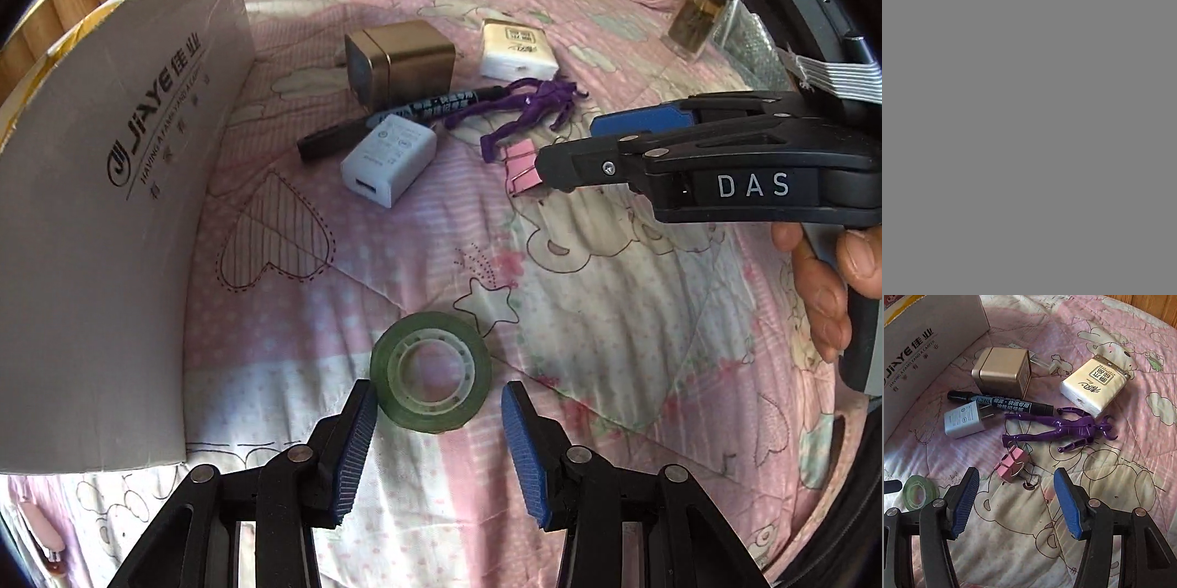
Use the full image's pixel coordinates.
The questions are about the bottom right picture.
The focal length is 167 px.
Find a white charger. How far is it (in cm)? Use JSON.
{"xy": [965, 421], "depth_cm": 17.0}
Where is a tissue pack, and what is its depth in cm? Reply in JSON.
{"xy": [1094, 385], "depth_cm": 15.6}
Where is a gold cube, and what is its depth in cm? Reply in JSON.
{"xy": [1003, 370], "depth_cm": 15.7}
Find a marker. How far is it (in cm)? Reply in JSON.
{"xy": [1000, 403], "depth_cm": 18.2}
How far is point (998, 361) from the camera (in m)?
0.163
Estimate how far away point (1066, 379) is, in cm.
17.0
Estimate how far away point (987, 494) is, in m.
0.154
